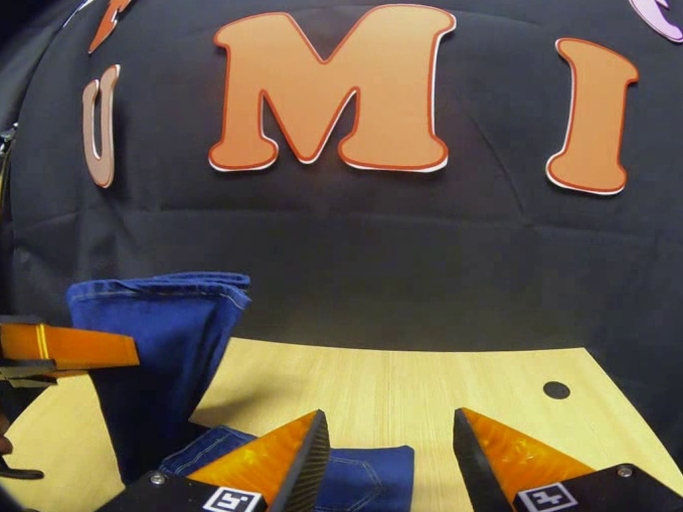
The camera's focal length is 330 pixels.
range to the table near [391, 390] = 0.527 metres
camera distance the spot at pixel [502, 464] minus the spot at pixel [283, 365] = -0.552 metres
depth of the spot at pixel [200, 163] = 0.502 metres
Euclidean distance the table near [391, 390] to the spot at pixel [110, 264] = 0.731 metres
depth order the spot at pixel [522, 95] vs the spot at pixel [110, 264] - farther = the spot at pixel [110, 264]
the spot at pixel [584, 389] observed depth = 0.420 metres
